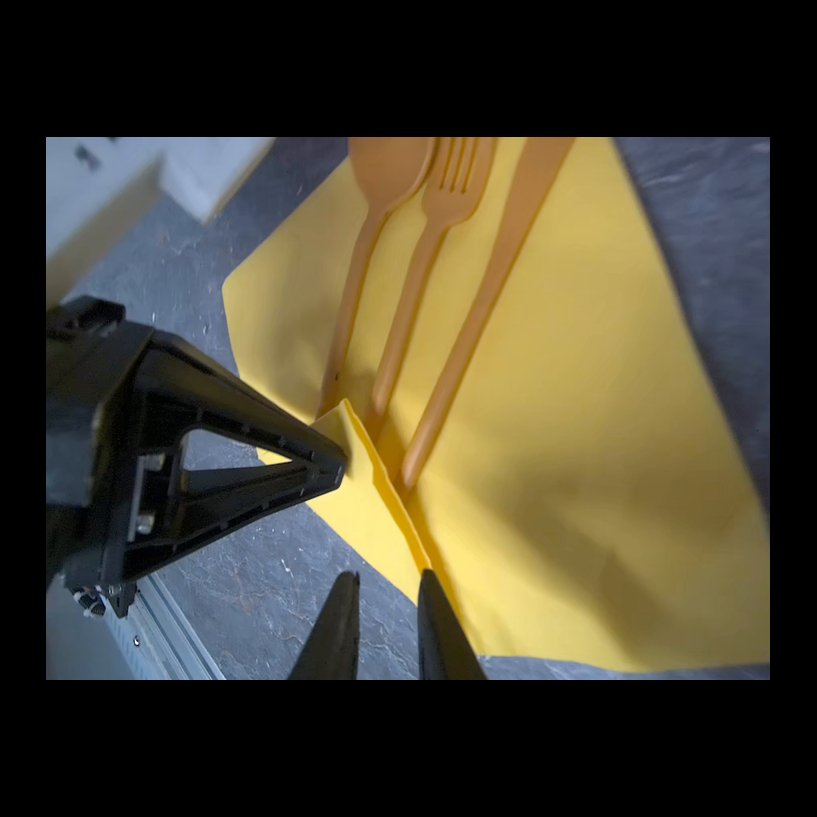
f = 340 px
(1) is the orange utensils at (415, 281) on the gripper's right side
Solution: Yes
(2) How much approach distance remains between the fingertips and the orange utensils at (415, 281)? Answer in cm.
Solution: 7.6 centimeters ahead.
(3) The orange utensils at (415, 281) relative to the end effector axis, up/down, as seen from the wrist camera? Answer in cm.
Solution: You need 6.8 centimeters up.
